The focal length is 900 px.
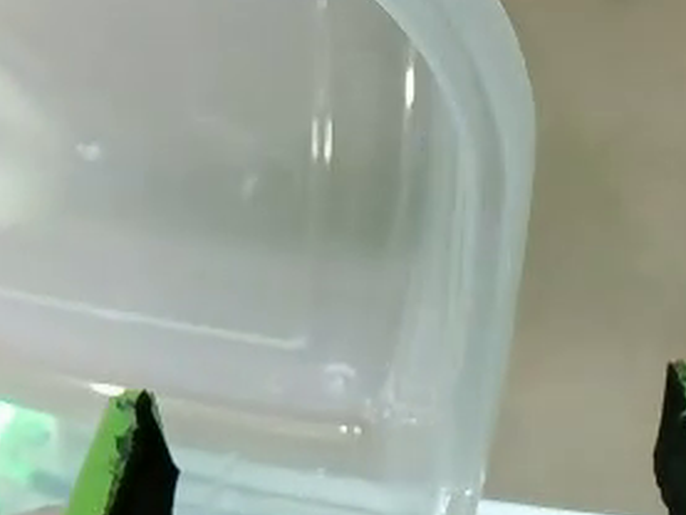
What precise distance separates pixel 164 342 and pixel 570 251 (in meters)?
0.123

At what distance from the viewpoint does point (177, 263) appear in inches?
9.66

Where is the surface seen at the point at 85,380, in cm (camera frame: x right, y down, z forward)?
(-8.3, 4.0, 28.0)

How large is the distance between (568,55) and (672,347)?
0.087m

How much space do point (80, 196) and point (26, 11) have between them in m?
0.054

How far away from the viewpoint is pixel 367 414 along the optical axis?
264 millimetres

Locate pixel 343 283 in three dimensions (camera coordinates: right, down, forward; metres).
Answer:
(0.000, 0.007, 0.236)

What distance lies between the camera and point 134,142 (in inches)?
8.87

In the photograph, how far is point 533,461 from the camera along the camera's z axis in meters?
0.262

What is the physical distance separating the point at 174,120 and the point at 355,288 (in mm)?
64

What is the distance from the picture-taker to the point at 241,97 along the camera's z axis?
0.211 meters

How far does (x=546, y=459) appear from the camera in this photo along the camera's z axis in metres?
0.260

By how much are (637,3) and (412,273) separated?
89mm

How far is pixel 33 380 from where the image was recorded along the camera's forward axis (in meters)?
0.281

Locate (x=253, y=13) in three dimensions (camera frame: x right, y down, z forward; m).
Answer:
(-0.020, -0.055, 0.198)

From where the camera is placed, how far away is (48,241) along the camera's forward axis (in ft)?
0.829

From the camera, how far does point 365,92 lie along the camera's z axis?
0.203 metres

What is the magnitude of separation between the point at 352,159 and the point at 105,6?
0.070 meters
